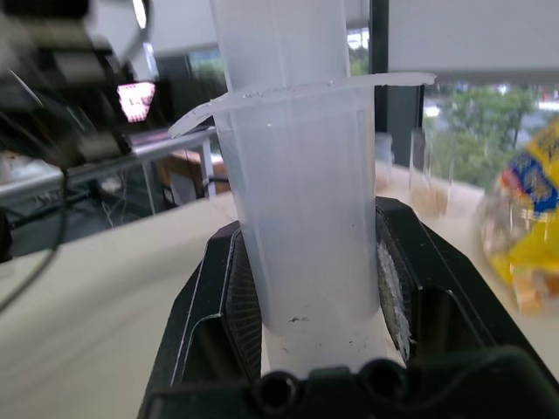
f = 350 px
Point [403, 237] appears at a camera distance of 7.0 centimeters.
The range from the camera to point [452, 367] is 5.7 centimeters.
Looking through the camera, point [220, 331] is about 6.2 centimeters away.
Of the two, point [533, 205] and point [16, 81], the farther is point [533, 205].
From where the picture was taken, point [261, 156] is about 7.2 centimeters away.
